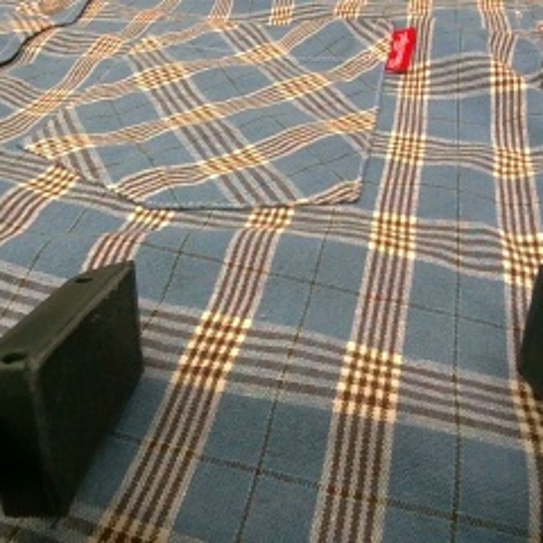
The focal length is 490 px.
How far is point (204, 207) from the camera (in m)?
0.136
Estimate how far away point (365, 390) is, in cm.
9.4
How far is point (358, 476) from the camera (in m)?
0.083
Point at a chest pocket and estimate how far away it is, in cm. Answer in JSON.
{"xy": [225, 121], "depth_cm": 16.9}
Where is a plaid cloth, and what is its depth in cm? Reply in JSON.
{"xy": [338, 200], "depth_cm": 13.8}
